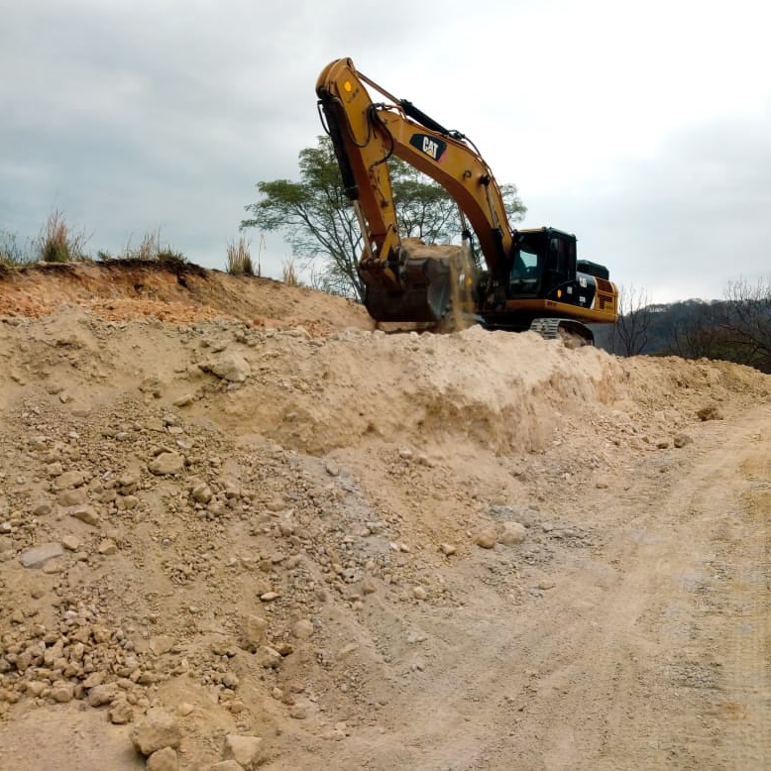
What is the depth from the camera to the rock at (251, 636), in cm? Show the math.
Edge pixels: (253, 615), (253, 652)
True span across the line of sight ≈ 21.2 cm
Span in pixels = 652 - 615 = 37 px
Focal length ≈ 740 px
Depth = focal length · true span / span in pixels = 740 · 21.2 / 37 = 424.0 cm
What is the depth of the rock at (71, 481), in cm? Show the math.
Edge pixels: (53, 482), (85, 479)
True span across the line of sight ≈ 20.4 cm
Span in pixels = √((85 - 53)² + (482 - 479)²) = 32 px
Depth = focal length · true span / span in pixels = 740 · 20.4 / 32 = 471.7 cm
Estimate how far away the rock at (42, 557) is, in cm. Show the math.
Edge pixels: (20, 562), (64, 550)
True span across the line of sight ≈ 25.6 cm
Span in pixels = √((64 - 20)² + (562 - 550)²) = 46 px
Depth = focal length · true span / span in pixels = 740 · 25.6 / 46 = 411.8 cm
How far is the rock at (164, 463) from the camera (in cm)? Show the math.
Edge pixels: (148, 463), (184, 463)
True span across the line of sight ≈ 24.6 cm
Span in pixels = 184 - 148 = 36 px
Depth = focal length · true span / span in pixels = 740 · 24.6 / 36 = 505.7 cm
